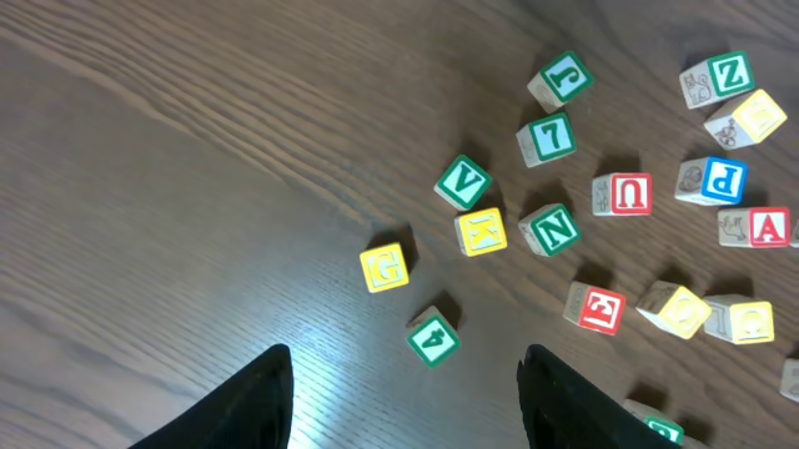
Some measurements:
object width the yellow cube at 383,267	1.2 inches
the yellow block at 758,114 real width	1.1 inches
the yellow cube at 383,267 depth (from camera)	11.6 inches
